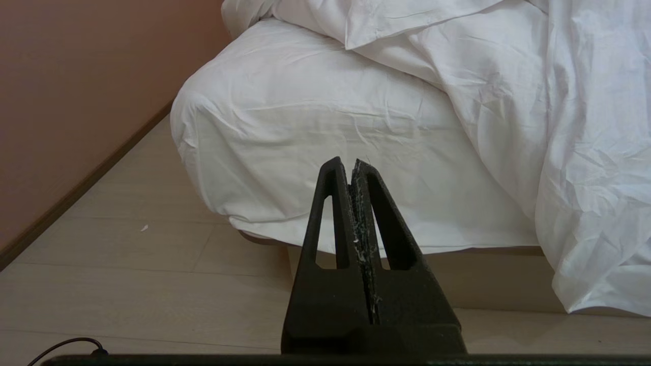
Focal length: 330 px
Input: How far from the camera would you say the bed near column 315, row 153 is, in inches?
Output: The z-distance from the camera to the bed near column 315, row 153 is 20.2 in.
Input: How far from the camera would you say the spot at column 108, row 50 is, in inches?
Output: The z-distance from the camera to the spot at column 108, row 50 is 52.9 in.
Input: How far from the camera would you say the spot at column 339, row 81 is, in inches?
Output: The z-distance from the camera to the spot at column 339, row 81 is 19.9 in.
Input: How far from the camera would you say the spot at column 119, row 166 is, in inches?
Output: The z-distance from the camera to the spot at column 119, row 166 is 53.6 in.
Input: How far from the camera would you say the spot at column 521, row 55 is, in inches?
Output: The z-distance from the camera to the spot at column 521, row 55 is 15.8 in.
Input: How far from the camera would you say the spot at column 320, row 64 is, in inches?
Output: The z-distance from the camera to the spot at column 320, row 64 is 21.2 in.
